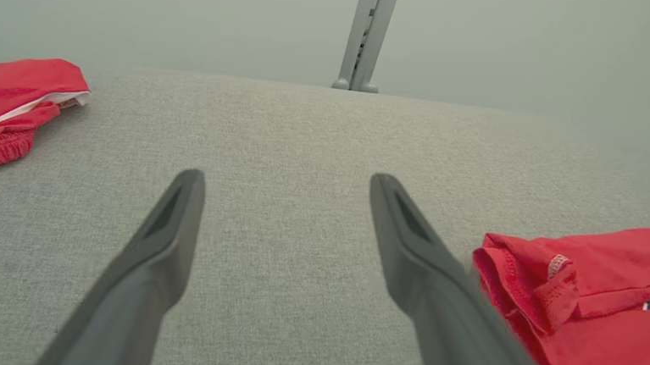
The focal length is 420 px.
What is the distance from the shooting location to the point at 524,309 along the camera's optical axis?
277 mm

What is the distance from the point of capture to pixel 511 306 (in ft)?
0.926

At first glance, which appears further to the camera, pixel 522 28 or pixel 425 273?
pixel 522 28

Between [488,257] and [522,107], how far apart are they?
0.903 meters

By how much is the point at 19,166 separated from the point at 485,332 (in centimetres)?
34.3

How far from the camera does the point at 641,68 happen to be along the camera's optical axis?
41.79 inches

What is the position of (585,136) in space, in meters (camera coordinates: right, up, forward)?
(0.359, 0.065, 0.611)

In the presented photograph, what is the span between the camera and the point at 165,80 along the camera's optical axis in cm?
46.5

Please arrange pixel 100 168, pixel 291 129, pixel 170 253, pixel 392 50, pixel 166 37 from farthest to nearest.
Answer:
1. pixel 392 50
2. pixel 166 37
3. pixel 291 129
4. pixel 100 168
5. pixel 170 253

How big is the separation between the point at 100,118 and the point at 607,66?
113.8 cm

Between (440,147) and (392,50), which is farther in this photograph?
(392,50)

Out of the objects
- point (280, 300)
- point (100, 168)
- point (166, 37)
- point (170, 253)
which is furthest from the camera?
point (166, 37)

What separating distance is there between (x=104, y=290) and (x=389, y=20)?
921 millimetres

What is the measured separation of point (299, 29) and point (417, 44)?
10.57 inches

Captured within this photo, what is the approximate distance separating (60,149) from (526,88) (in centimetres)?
103.8

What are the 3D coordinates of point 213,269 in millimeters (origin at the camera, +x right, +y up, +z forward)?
(-72, -57, 266)

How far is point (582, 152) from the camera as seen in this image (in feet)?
1.846

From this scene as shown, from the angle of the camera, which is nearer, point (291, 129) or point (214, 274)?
point (214, 274)

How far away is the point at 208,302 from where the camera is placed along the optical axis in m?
0.248

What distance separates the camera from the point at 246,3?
2.647 feet

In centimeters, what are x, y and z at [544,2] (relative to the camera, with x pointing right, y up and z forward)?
(47.2, 38.9, 92.4)

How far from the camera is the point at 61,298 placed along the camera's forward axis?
0.734ft

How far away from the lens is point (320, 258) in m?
0.295
